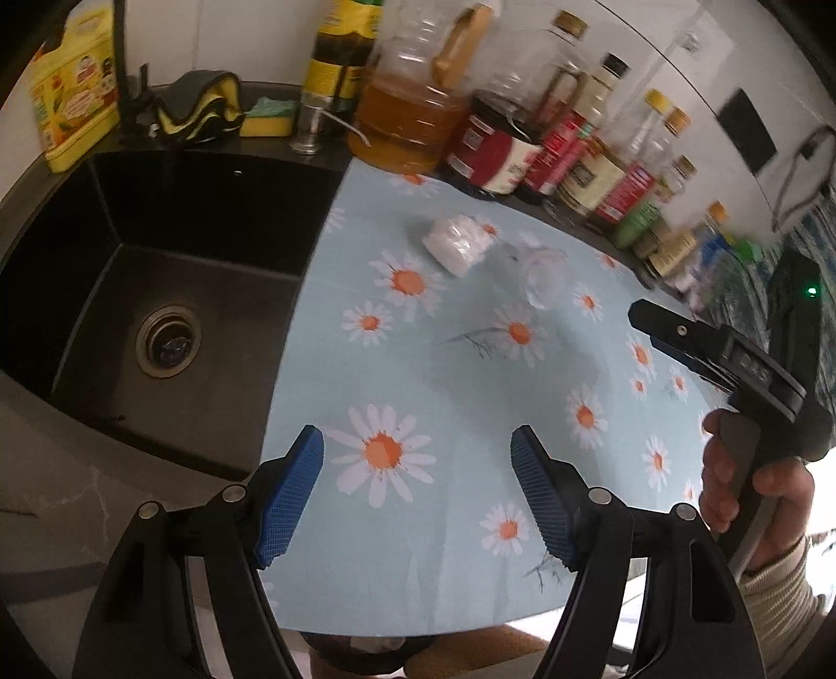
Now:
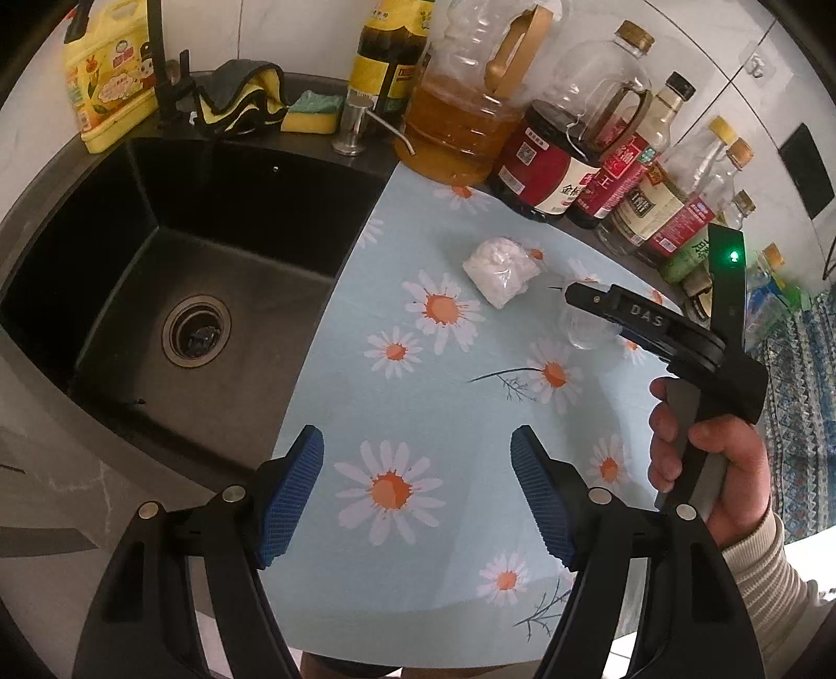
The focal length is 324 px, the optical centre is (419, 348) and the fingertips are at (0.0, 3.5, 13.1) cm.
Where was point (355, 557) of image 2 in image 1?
[356, 521]
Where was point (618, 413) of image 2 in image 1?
[585, 366]
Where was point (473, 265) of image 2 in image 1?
[432, 240]
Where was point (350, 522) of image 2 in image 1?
[349, 486]
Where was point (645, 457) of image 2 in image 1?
[618, 405]
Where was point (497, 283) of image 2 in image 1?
[456, 255]
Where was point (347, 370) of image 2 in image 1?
[327, 343]
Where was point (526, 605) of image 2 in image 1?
[532, 553]
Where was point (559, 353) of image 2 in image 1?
[522, 314]
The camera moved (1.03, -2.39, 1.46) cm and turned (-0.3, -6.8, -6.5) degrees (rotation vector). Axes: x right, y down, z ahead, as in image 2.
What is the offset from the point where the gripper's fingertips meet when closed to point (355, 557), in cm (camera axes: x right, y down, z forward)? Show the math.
In image 1: (356, 521)
Lens distortion: too large to triangulate
Estimated depth: about 15.6 cm
Right of the camera: about -3.7 cm
Down from the camera: about 12.0 cm
Offset = (right, down, depth) - fingertips = (-3.7, 12.0, 15.6) - (0.0, 3.5, 13.1) = (-3.7, 8.5, 2.5) cm
Between the fingers? no
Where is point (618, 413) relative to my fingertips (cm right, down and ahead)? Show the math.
In image 1: (585, 366)
Lens distortion: too large to triangulate
Estimated depth: about 25.2 cm
Right of the camera: about 18.3 cm
Down from the camera: about 6.0 cm
Offset = (right, down, depth) - fingertips = (18.3, 6.0, 25.2) - (0.0, 3.5, 13.1) = (18.3, 2.5, 12.1) cm
Between the fingers? no
